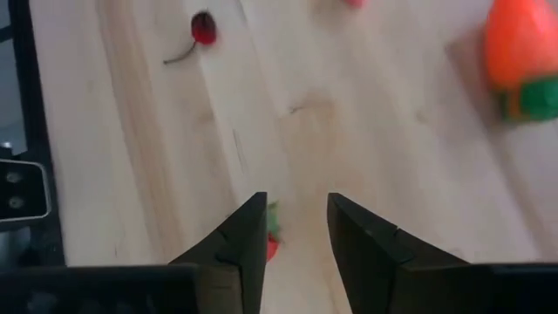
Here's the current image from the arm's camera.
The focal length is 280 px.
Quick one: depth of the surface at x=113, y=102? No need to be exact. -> Roughly 0.23 metres
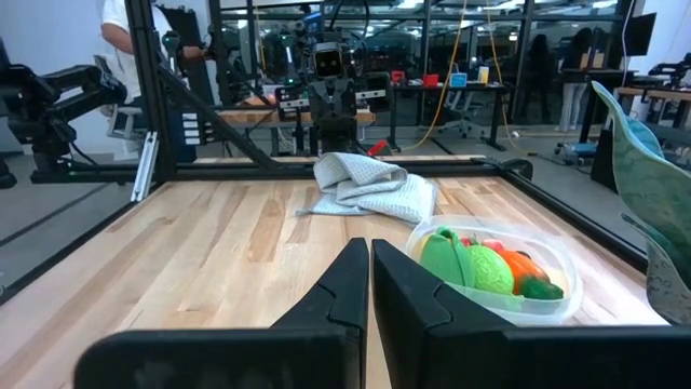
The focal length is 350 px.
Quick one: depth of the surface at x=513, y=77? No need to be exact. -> Roughly 4.18 metres
